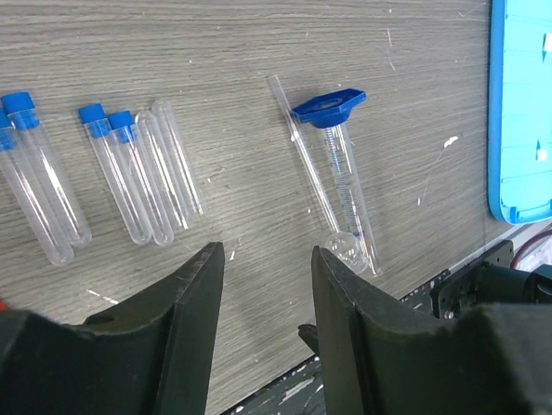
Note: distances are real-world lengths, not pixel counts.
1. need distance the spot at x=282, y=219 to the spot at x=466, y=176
approximately 0.293 meters
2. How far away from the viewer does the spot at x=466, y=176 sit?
approximately 0.459 meters
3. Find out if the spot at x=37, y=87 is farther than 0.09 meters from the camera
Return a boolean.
true
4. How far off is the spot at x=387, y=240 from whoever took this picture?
approximately 0.372 meters
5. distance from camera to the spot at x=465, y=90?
approximately 0.440 meters
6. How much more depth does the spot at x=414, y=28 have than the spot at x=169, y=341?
approximately 0.303 meters
